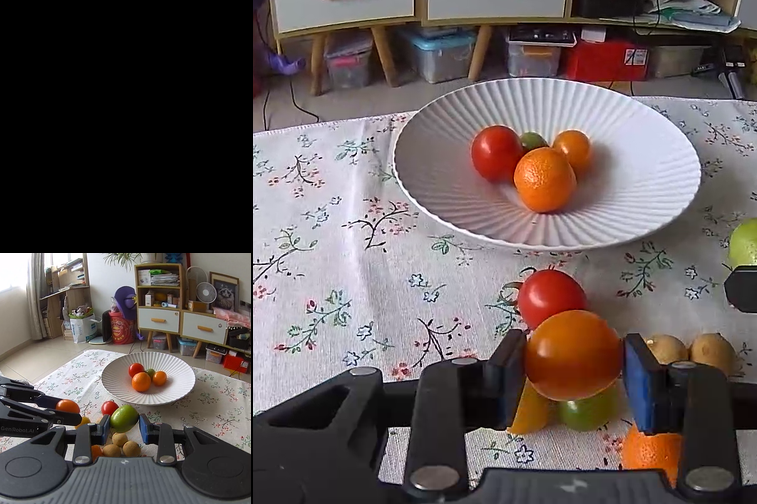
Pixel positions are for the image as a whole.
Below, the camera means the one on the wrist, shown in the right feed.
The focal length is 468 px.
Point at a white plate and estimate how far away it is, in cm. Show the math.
Location: (650, 158)
Edge pixels: (388, 158), (701, 171)
Span in pixels = sqrt((701 - 388)**2 + (171 - 158)**2) = 313 px
Actual span ~ 20.2 cm
Distance = focal length * actual span / span in pixels = 468 * 20.2 / 313 = 30.2 cm
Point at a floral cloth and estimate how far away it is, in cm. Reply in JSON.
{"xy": [275, 245], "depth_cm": 26.2}
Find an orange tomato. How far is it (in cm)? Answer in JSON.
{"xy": [574, 356], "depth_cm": 13.3}
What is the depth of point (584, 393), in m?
0.137
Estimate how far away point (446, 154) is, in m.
0.314
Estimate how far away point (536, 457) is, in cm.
19.2
